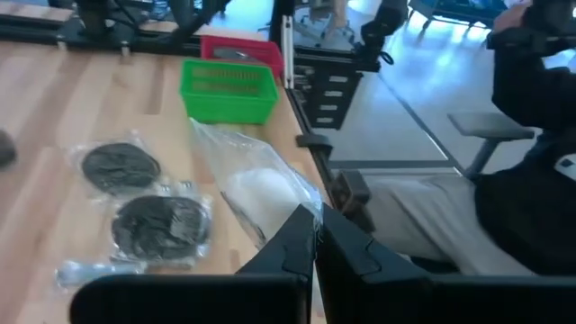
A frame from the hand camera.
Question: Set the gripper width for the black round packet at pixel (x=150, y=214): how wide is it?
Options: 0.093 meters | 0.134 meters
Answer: 0.093 meters

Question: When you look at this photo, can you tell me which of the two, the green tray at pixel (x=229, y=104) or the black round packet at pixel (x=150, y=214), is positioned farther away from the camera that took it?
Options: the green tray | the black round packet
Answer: the green tray

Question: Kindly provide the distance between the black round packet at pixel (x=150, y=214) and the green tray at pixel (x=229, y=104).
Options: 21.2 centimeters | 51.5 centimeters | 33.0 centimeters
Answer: 21.2 centimeters

